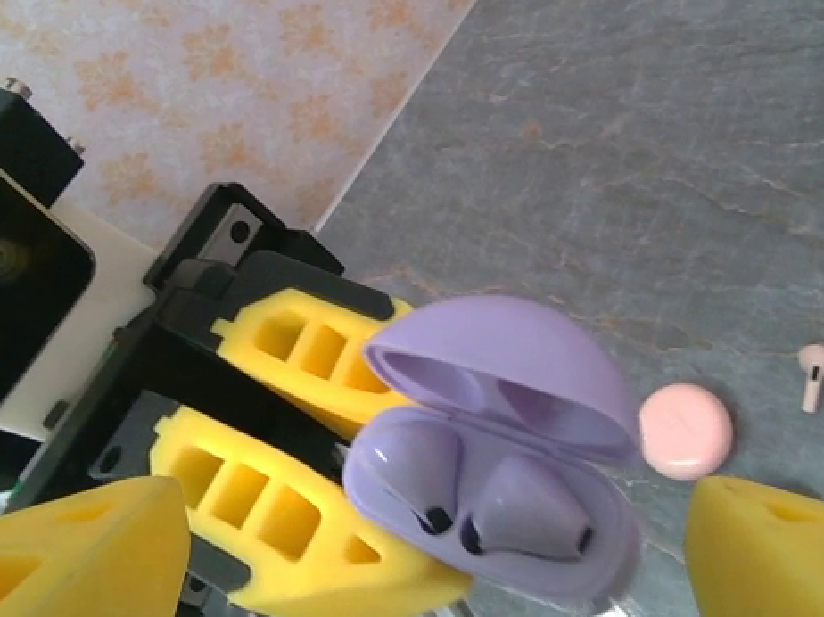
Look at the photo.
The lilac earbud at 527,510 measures 0.6in across.
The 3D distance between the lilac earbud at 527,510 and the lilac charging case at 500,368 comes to 0.8in.
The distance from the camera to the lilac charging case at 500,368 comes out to 3.9in.
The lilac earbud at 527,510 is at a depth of 3.9in.
